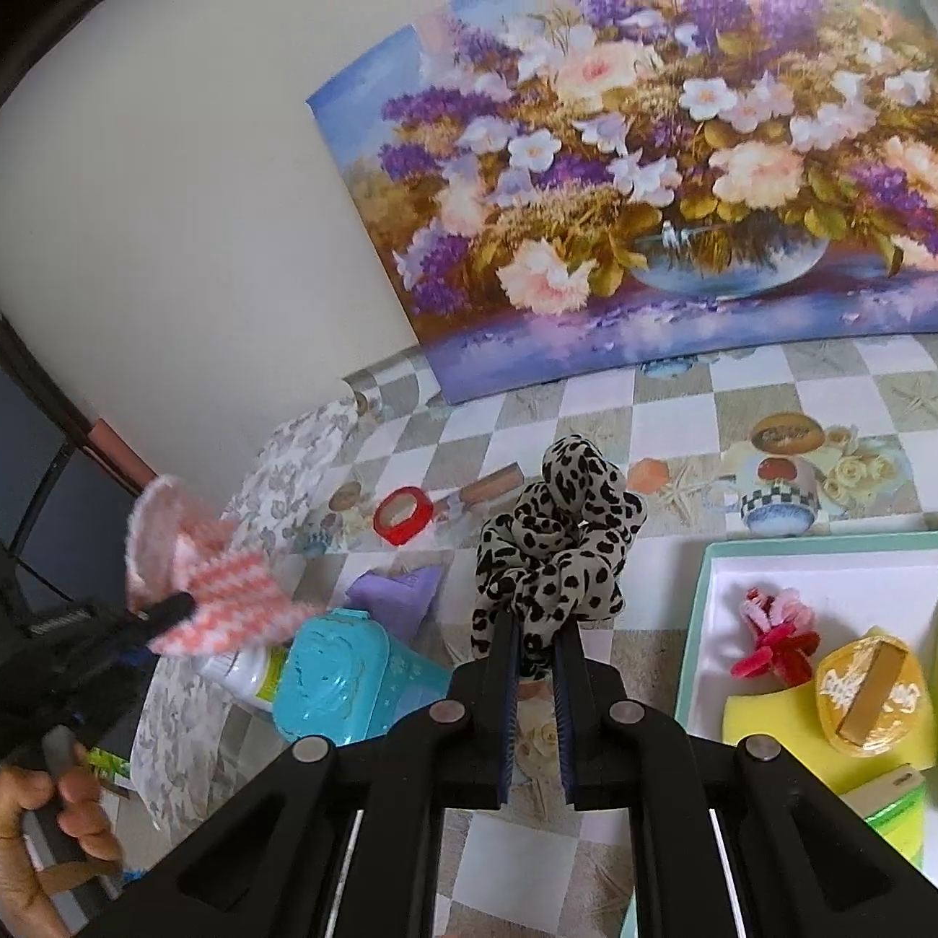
<question>Placing cropped thumbnails of the leopard-print scrunchie and the red tape roll side by side in their original left-to-right order, which would be at the left end, the leopard-print scrunchie or the red tape roll?</question>
<answer>the red tape roll</answer>
<question>Suppose the flower painting were placed in the round yellow packet near 867,696's spot. Would it appear smaller in the camera image than it does now?</question>
<answer>no</answer>
<question>Which side edge of the image is the flower painting not nearer to than the sock near 212,587, left or right?</question>
<answer>left</answer>
<question>Consider two claims. First: the sock near 212,587 is farther from the lens than the round yellow packet near 867,696. Second: the round yellow packet near 867,696 is farther from the lens than the sock near 212,587. Which one is wrong, the second claim or the first claim?</question>
<answer>the second claim</answer>
<question>In an unaltered print of this photo, which half, left or right, should you tell a friend to check for the part of the shallow white tray near 716,555?</question>
<answer>right</answer>
<question>Which side edge of the image is the shallow white tray near 716,555 not close to, left or right?</question>
<answer>left</answer>
